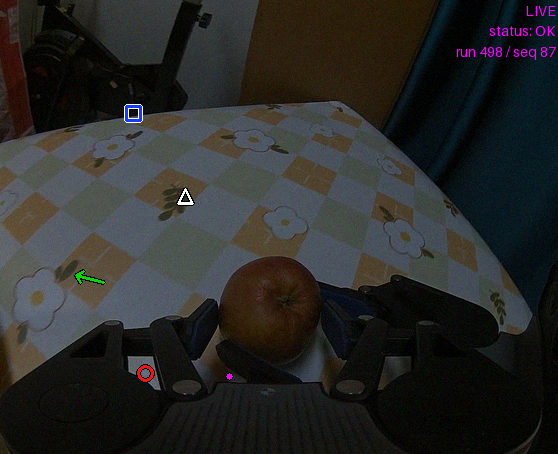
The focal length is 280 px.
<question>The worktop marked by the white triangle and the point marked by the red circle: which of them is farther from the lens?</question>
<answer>the worktop marked by the white triangle</answer>
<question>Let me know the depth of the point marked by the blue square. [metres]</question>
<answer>0.832 metres</answer>
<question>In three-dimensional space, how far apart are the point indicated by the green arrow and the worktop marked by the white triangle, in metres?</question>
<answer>0.125 metres</answer>
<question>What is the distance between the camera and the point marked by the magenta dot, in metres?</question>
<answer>0.158 metres</answer>
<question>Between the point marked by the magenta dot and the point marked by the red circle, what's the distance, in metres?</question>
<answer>0.055 metres</answer>
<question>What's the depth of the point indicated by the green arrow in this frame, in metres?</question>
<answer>0.173 metres</answer>
